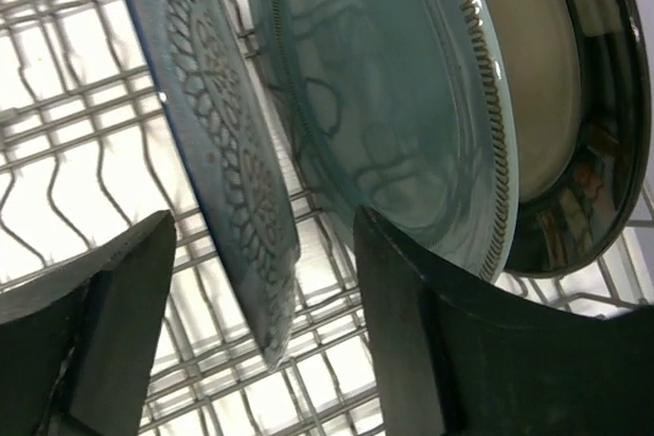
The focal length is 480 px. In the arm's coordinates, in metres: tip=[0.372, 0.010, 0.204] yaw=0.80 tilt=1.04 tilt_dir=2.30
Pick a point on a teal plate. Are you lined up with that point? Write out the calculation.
Teal plate: pixel (380, 65)
Where the gripper would land, going straight down: (264, 219)
Offset right in the image ≈ 0.049 m
Offset up in the image ≈ 0.062 m
Image right, in the arm's axes = (cos(yaw), sin(yaw)) = (cos(0.80), sin(0.80)) = (0.697, 0.717)
Image up, in the arm's axes = (-sin(yaw), cos(yaw)) = (-0.717, 0.697)
Move = offset right × image right + offset up × image up = 0.049 × (0.697, 0.717) + 0.062 × (-0.717, 0.697) = (-0.010, 0.078) m
Goal = tip + move = (0.372, 0.010) + (-0.010, 0.078) = (0.362, 0.088) m
Length of the move = √((-0.010)² + 0.078²) = 0.079 m
Lined up (within 0.02 m)? 0.079 ≥ 0.02, so no
